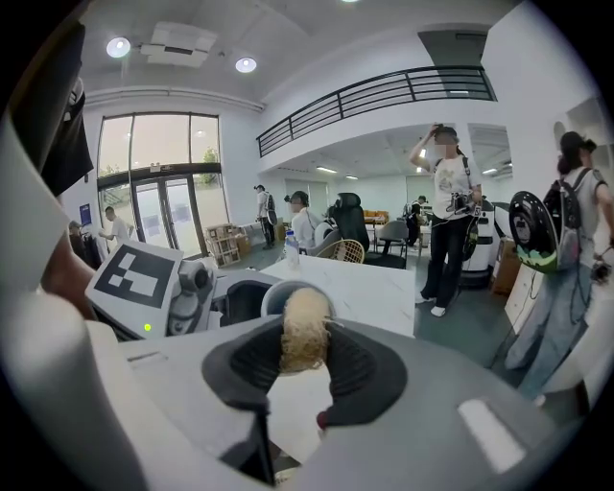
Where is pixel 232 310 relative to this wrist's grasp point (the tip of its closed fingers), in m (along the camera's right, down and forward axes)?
(-0.081, 0.023, 0.044)

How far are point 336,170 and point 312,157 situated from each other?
165.2 cm

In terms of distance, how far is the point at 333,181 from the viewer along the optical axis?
7046 millimetres

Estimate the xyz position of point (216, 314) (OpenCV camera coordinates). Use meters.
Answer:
(-0.087, 0.066, 0.118)

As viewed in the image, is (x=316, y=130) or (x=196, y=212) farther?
(x=196, y=212)

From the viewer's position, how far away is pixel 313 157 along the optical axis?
4.250 meters

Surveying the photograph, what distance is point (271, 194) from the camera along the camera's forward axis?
5.075 metres

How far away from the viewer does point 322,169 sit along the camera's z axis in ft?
15.599

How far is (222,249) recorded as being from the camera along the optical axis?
2.860 m

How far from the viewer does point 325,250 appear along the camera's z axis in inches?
55.35

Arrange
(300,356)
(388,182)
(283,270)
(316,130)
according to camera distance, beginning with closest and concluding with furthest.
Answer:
(300,356) → (283,270) → (316,130) → (388,182)

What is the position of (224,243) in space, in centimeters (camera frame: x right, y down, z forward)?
(-181.4, -5.9, 288.4)

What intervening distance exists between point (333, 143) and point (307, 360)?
3.616 metres

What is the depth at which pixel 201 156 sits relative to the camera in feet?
11.085

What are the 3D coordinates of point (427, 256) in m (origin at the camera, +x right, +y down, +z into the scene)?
(2.390, 0.214, 2.394)

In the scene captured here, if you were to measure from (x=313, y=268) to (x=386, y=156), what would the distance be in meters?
5.071

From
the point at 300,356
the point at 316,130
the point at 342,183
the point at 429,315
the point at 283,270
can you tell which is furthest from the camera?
the point at 342,183

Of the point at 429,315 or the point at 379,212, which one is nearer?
the point at 429,315

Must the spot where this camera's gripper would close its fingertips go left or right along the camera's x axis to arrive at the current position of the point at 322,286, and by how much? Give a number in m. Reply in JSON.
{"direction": "right", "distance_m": 0.068}

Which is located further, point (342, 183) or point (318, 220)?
point (342, 183)

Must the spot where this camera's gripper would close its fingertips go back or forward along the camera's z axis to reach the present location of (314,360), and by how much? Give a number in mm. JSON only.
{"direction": "back", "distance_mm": 23}

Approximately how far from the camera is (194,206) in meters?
3.458

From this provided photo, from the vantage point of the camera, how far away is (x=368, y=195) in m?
6.733

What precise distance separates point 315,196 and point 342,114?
410.8 cm

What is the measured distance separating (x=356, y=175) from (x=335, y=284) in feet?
22.554

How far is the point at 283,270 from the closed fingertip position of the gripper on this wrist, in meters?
0.645

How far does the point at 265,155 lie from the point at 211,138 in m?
1.867
